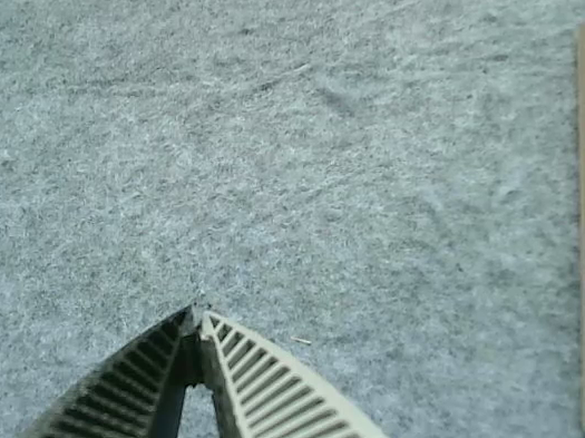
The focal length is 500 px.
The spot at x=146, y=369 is 5.2 cm above the table.
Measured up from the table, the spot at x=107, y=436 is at 7.1 cm.
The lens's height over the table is 15.4 cm.
